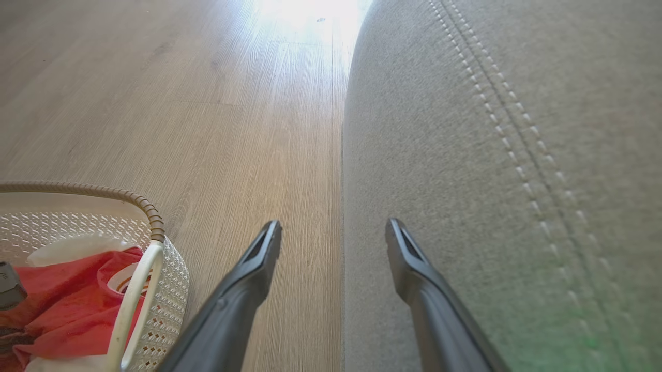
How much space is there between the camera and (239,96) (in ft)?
1.947

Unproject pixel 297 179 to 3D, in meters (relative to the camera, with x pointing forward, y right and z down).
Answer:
(0.474, -0.061, -0.012)

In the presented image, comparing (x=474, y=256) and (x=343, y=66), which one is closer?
(x=474, y=256)

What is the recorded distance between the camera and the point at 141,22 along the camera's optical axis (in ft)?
2.570

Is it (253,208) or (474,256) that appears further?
(253,208)

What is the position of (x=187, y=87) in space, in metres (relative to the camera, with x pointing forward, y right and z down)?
(0.605, -0.338, -0.235)

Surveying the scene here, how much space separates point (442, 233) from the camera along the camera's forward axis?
0.118 m

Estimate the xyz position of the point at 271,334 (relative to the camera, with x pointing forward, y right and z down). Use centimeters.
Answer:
(33.6, -7.7, 19.4)

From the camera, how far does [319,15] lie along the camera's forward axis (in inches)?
33.31

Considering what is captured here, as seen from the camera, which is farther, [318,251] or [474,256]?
[318,251]

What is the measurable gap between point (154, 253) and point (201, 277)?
179 millimetres

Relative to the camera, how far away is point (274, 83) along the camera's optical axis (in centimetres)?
62.8

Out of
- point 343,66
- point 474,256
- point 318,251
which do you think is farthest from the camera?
point 343,66

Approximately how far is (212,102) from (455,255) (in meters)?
0.610

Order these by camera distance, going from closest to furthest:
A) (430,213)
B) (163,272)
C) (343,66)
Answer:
1. (430,213)
2. (163,272)
3. (343,66)

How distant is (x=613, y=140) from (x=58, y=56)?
3.573ft

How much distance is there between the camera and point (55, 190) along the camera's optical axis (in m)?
0.257

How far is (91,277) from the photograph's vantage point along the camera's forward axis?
29.6 centimetres

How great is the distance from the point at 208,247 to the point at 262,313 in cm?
13.2

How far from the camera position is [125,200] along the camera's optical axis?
0.848 feet

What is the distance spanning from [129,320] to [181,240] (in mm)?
239

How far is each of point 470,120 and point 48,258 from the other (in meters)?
0.494

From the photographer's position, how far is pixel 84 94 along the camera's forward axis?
582 millimetres
